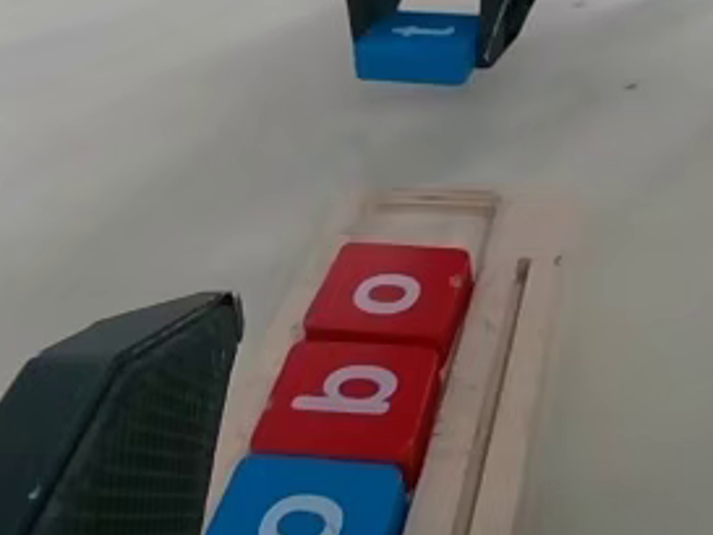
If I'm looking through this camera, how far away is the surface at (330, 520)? Roughly 6.5 in.
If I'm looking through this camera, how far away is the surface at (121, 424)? Roughly 3.0 in.
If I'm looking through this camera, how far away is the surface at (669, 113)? Roughly 11.9 in.
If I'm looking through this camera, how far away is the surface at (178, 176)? Roughly 12.2 in.
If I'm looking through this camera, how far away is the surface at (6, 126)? Roughly 13.8 in.
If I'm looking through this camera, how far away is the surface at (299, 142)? Roughly 12.5 in.
